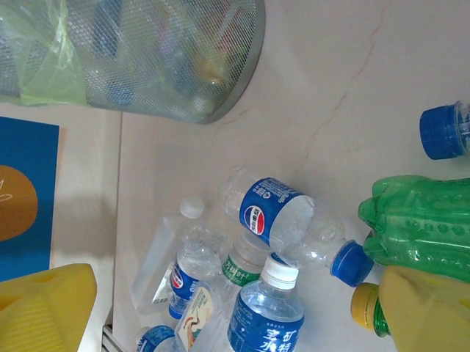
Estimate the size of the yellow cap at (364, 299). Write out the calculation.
Real size ≈ 2.8 cm
Opposite edges: (361, 326), (366, 283)
Size in the image = √((366 − 361)² + (326 − 283)²) = 43 px
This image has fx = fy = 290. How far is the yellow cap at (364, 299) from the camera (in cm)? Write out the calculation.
Depth = focal length × real size ÷ size in the image = 290 × 2.8 ÷ 43 = 18.9 cm
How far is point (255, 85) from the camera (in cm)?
35.2
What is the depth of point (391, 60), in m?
0.231
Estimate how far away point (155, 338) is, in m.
0.400
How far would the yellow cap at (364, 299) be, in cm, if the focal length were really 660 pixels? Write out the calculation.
Depth = focal length × real size ÷ size in the image = 660 × 2.8 ÷ 43 = 43.0 cm
